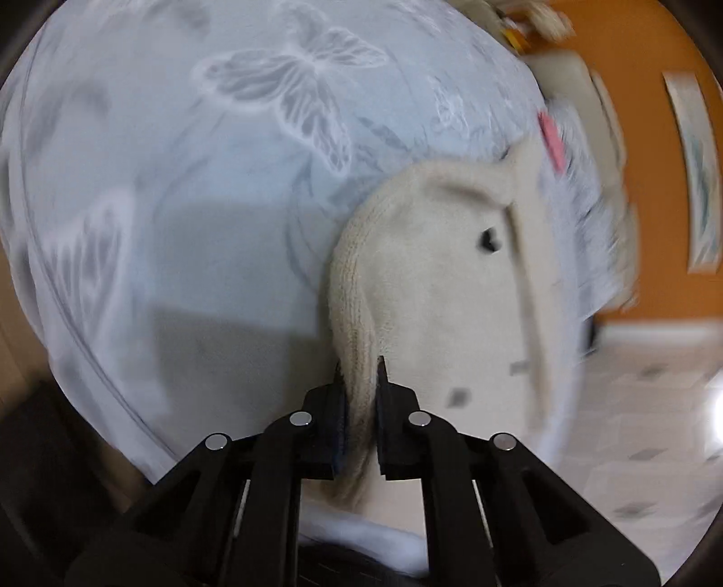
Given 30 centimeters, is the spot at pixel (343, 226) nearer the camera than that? Yes
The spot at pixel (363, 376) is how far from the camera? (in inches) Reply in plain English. From where the picture was taken, the spot at pixel (363, 376) is about 3.9 inches away.
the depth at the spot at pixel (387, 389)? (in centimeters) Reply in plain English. Seen from the camera, the spot at pixel (387, 389) lies at a depth of 9.3 centimeters.
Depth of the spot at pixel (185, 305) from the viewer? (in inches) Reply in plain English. The estimated depth of the spot at pixel (185, 305) from the camera is 3.5 inches.
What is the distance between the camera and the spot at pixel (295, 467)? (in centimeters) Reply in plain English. Measured from the camera, the spot at pixel (295, 467) is 5.9 centimeters away.
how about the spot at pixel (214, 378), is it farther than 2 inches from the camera Yes
